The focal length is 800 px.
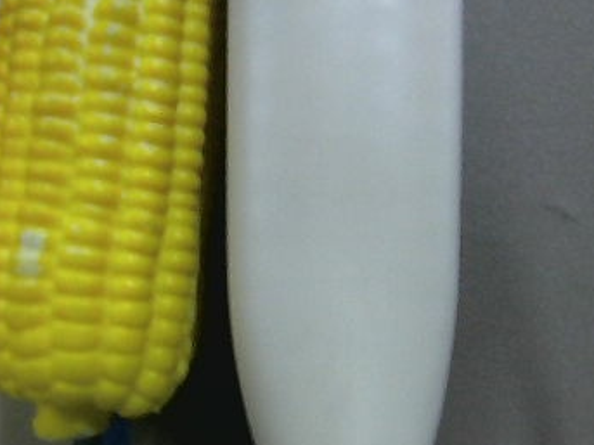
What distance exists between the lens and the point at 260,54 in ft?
0.40

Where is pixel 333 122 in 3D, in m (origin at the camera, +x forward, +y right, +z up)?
(0.118, 0.005, 0.015)

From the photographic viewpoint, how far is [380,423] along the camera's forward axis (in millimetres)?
115

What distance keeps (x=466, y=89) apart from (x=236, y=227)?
9.7 cm

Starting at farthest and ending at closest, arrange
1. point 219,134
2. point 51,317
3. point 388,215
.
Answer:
1. point 219,134
2. point 51,317
3. point 388,215

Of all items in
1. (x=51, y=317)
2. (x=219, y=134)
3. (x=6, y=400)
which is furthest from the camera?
(x=6, y=400)

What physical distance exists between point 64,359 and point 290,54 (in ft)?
0.22

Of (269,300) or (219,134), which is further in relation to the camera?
(219,134)

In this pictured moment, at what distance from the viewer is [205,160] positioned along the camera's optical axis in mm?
157

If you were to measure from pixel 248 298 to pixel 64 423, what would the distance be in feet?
0.18

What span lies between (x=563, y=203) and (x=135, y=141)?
10.6cm

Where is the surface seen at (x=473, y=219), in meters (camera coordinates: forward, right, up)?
(0.195, 0.042, 0.001)

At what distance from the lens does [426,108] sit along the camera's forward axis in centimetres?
12.1

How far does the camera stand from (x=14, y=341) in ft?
0.47

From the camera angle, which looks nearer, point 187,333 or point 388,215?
point 388,215

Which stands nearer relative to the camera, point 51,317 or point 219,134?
point 51,317

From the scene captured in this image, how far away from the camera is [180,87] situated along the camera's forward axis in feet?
0.50

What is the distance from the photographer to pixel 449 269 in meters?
0.12

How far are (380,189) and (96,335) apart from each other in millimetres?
60

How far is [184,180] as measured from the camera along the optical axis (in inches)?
5.99

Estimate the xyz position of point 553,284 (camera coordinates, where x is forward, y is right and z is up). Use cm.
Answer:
(19.4, 6.1, -1.5)

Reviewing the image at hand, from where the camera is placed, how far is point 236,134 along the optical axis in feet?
0.40

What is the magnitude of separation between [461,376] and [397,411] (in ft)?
0.26
